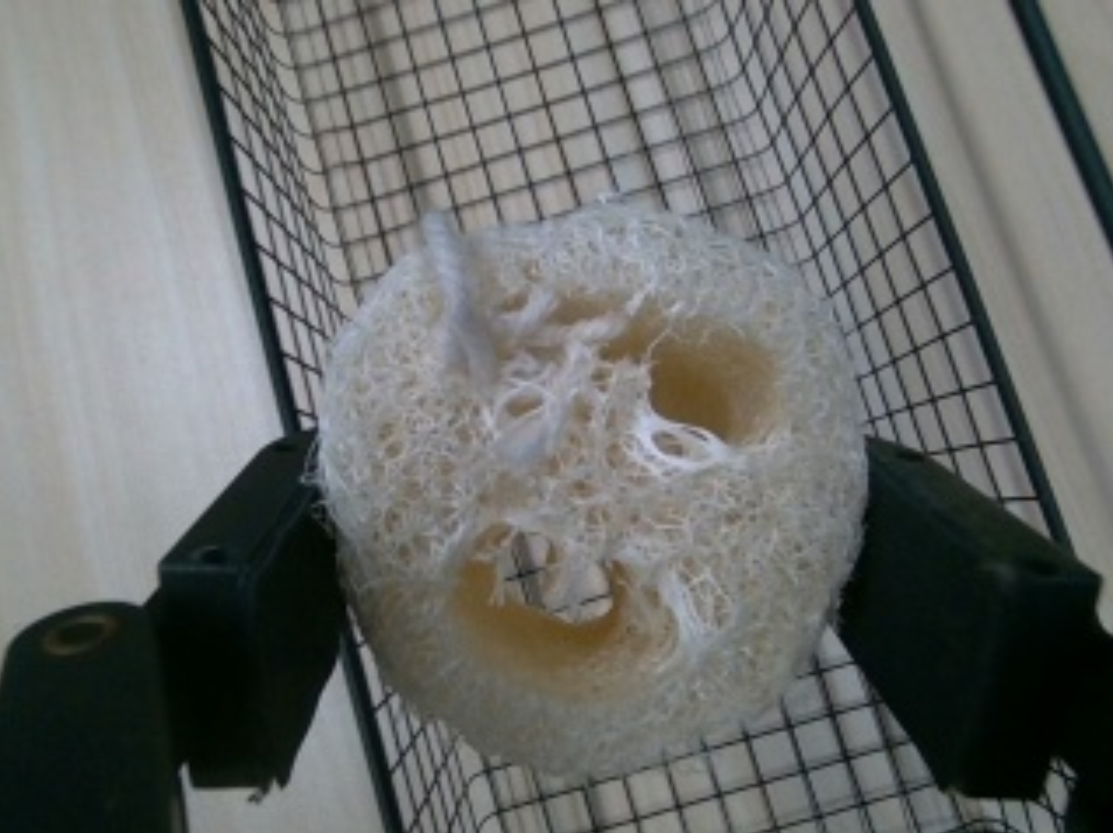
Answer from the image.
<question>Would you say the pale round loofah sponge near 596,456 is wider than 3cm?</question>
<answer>yes</answer>
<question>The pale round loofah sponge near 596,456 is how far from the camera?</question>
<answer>7.7cm</answer>
